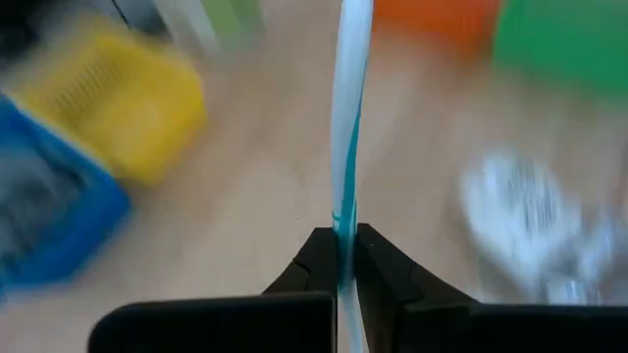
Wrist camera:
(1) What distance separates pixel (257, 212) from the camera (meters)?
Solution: The camera is 0.29 m from pixel (257, 212).
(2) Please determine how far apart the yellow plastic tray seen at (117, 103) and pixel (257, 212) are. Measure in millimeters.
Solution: Somewhere around 218 mm.
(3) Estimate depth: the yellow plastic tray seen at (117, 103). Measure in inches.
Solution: 14 in from the camera.
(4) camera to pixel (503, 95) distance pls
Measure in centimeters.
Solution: That's 33 cm.
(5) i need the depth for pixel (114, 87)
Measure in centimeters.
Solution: Pixel (114, 87) sits about 36 cm away.
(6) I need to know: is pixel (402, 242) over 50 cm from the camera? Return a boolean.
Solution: False
